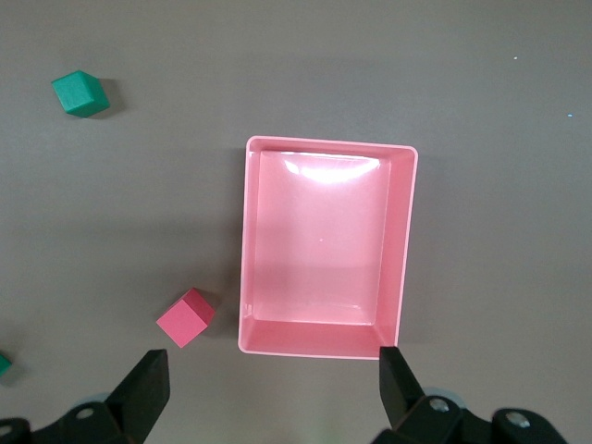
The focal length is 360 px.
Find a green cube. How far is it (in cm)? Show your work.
Position in the image: (79, 90)
Endpoints: (61, 103), (100, 85)
Apparent size = √((100 - 61)² + (103 - 85)²) = 43 px
Actual size ≈ 6.3 cm
Distance from the camera = focal length · actual size / apparent size = 360 · 6.3 / 43 = 52.7 cm
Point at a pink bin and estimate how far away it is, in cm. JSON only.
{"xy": [327, 203], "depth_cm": 60.6}
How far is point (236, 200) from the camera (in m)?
0.606
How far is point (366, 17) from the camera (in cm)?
56.5
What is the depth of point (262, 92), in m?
0.581
